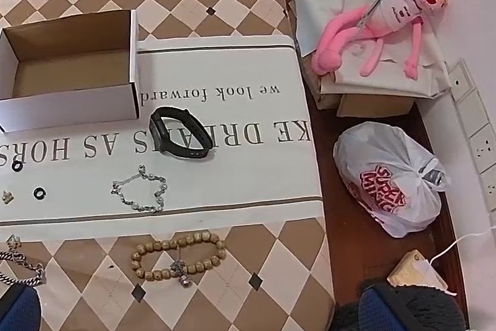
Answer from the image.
**Question:** If you subtract the horizontal image position of the pink plush toy from that of the black watch, measured from the left edge, is the result positive? Format: JSON
**Answer:** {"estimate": "no"}

**Question:** Hooking the black watch and towing it leftward across the picture would take it which way, toward the centre or away from the centre? Format: JSON
**Answer:** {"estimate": "away from the centre"}

**Question:** Suppose the black watch gets the label 'smaller item' and the plastic bag at [393, 177] gets 'larger item'. Is that labeling mistaken? Format: JSON
**Answer:** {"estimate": "no"}

